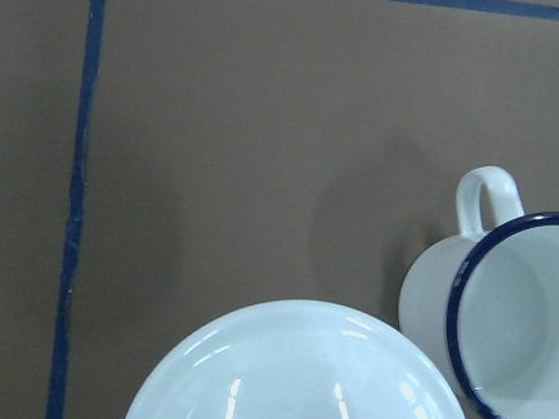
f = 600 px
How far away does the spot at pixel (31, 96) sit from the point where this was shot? 36.1 centimetres
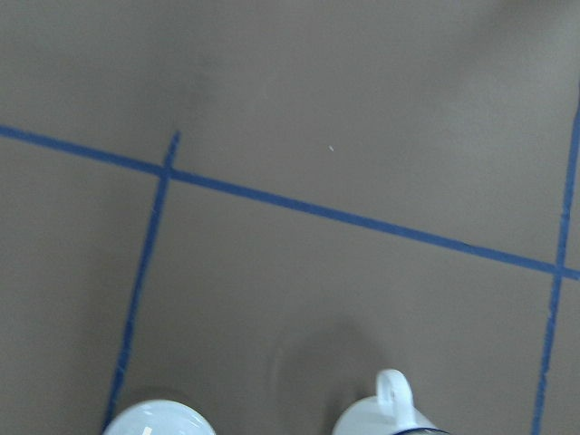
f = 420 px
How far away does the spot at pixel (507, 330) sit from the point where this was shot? 41.2 centimetres
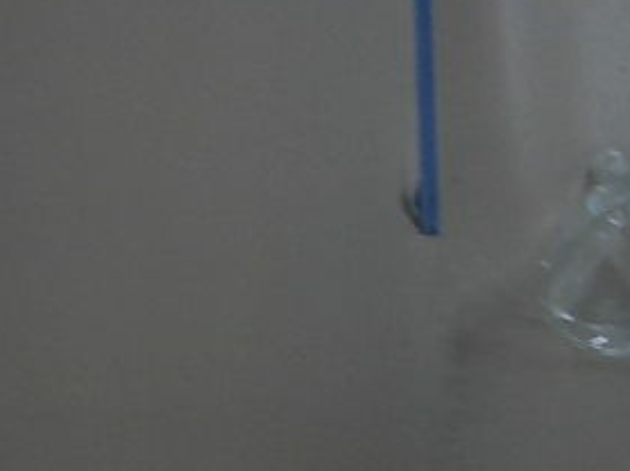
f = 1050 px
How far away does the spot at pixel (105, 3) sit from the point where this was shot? 57.1 centimetres
